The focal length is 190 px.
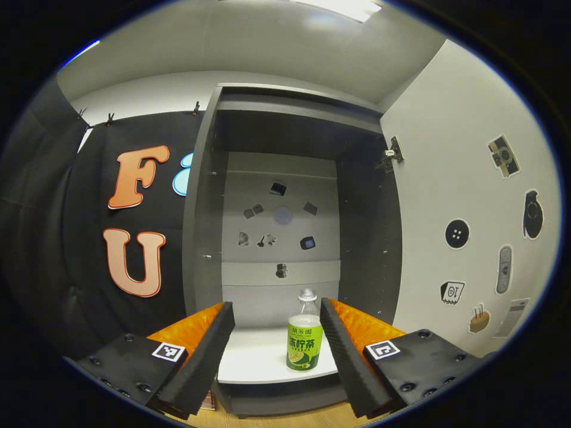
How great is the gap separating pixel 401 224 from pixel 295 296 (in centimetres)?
35.4

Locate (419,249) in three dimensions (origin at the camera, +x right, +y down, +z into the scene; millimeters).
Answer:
(236, 71, 269)

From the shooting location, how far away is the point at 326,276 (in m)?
0.521

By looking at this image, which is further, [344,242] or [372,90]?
[372,90]

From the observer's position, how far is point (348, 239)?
1.683ft

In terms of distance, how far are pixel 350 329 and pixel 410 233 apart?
27.7 centimetres

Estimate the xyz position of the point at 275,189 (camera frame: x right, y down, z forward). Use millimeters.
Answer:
(-29, -83, 559)

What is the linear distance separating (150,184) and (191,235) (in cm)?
60.7

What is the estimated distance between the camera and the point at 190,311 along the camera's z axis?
7.85 inches

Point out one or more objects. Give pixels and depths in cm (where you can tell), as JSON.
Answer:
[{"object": "bottle", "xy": [304, 339], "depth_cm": 24.0}, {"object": "cabinet door", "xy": [467, 196]}, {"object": "white shelf", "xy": [253, 362]}]

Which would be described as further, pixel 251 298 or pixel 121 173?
pixel 121 173

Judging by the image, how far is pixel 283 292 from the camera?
0.487 metres

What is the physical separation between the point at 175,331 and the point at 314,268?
0.474 metres

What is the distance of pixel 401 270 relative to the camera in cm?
29.7

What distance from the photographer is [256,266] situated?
1.603 feet

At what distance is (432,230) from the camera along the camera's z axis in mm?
258

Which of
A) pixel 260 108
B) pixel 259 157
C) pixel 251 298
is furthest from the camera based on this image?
pixel 259 157

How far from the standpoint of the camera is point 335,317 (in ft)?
0.363
